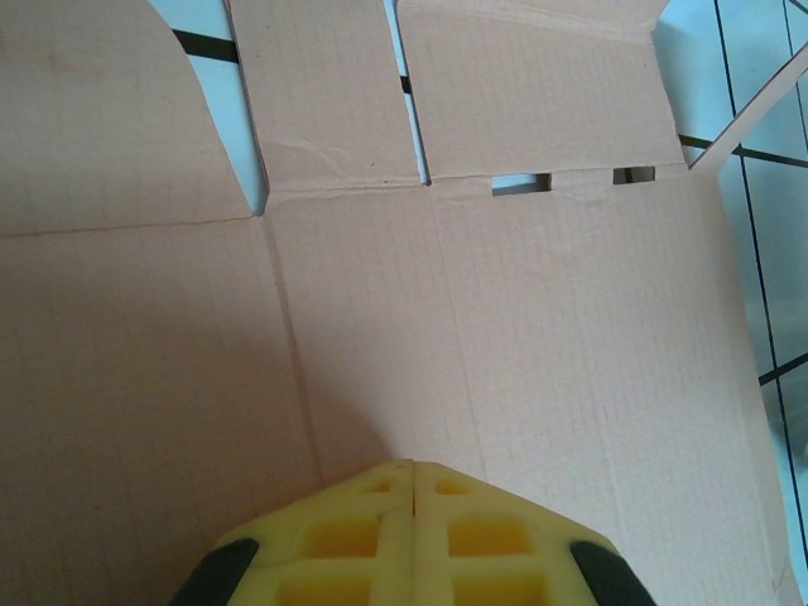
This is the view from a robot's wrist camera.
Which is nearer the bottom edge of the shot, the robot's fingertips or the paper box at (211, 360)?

The robot's fingertips are nearer the bottom of the shot than the paper box at (211, 360).

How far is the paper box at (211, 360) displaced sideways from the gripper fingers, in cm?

For the paper box at (211, 360): 3.1 centimetres left.

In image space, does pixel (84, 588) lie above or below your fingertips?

Pixel (84, 588) appears below the fingertips in the photo.

